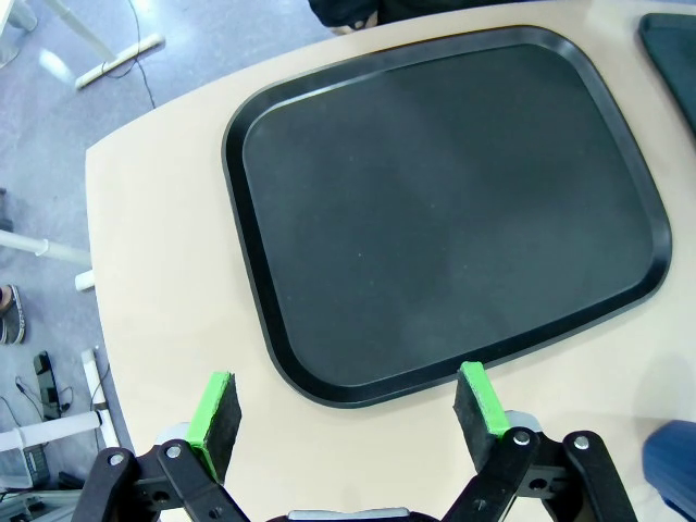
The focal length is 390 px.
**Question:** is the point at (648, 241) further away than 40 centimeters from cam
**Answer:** No

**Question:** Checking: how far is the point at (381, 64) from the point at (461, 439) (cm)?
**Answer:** 30.8 centimeters

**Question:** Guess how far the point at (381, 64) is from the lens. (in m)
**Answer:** 0.306 meters

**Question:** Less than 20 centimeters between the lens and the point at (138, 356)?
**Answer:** No

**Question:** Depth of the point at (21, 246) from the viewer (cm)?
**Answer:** 77.4 centimeters

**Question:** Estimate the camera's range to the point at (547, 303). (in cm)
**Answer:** 26.8 centimeters

